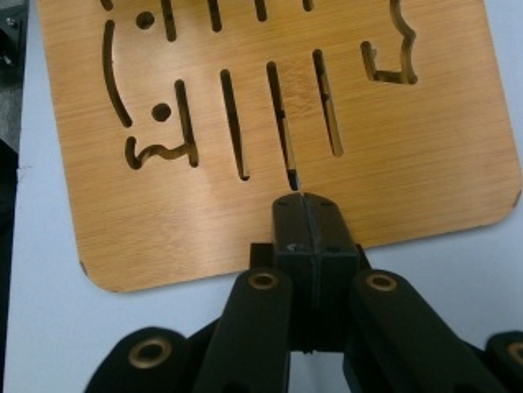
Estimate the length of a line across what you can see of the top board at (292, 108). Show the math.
Physical span: about 14.5 cm
Edge pixels: (62, 148), (498, 74)
Span in the image = sqrt((498 - 62)^2 + (148 - 74)^2) = 442 px
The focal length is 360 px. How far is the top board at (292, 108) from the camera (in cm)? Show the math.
Distance = focal length * physical span / span in the image = 360 * 14.5 / 442 = 11.8 cm
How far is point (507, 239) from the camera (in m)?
0.108
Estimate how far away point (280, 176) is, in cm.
11.4
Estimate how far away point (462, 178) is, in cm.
10.9
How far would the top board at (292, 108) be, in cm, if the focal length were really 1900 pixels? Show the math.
Distance = focal length * physical span / span in the image = 1900 * 14.5 / 442 = 62.3 cm
